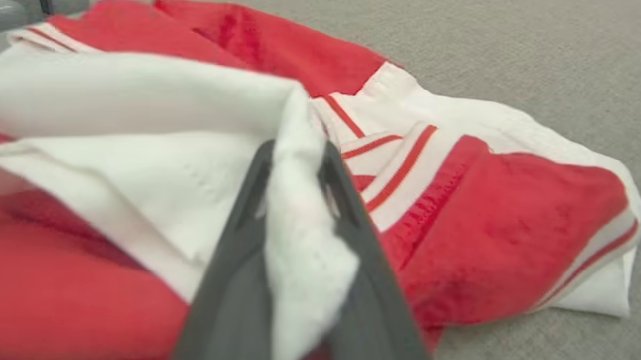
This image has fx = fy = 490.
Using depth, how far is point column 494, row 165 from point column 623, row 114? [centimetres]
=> ~16.0 cm
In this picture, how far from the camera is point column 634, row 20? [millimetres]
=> ~373 mm
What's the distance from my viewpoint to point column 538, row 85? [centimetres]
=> ~27.9 cm
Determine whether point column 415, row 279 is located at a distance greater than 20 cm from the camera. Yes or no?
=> no
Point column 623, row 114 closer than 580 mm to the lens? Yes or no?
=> yes
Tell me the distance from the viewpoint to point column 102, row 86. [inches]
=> ~4.2 in
